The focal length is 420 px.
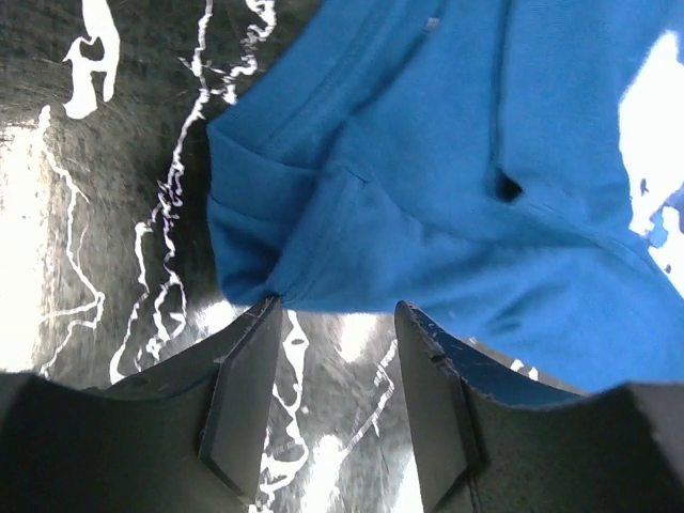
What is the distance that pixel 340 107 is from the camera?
161mm

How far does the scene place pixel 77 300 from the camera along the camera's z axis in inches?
5.63

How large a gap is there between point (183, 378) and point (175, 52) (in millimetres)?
108

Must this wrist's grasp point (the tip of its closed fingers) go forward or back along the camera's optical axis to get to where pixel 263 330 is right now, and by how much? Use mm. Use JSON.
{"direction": "back", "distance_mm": 31}

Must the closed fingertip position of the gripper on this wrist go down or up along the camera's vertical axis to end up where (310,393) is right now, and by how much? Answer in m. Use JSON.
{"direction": "down", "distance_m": 0.044}

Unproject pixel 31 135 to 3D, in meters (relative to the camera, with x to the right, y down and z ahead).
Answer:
(-0.094, -0.038, 0.125)

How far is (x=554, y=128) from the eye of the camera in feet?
0.66

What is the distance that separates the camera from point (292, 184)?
0.16m

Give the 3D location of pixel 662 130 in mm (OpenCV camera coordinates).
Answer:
(190, -77, 246)

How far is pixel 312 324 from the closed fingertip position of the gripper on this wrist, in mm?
40

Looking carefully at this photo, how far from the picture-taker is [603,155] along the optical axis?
8.38 inches

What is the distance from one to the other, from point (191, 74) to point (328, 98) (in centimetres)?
4.9

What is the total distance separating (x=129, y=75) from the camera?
0.13m

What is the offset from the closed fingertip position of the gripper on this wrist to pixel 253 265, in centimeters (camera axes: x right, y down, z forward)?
(-3.3, -1.7, 1.3)

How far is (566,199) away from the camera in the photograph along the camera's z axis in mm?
208

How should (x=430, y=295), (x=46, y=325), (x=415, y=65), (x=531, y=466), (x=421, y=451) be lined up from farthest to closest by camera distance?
(x=430, y=295) > (x=415, y=65) > (x=46, y=325) > (x=421, y=451) > (x=531, y=466)

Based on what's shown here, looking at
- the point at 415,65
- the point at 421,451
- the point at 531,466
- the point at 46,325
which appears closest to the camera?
the point at 531,466

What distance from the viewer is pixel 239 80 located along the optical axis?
14.4 cm

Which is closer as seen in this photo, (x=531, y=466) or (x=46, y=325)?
(x=531, y=466)

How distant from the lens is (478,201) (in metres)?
0.20

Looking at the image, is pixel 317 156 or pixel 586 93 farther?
pixel 586 93

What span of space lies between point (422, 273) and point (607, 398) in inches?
5.98

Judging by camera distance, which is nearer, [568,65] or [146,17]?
[146,17]

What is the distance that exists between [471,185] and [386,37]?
0.243ft

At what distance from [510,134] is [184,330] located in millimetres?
167

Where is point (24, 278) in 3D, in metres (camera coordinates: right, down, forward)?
(-0.104, 0.006, 0.134)
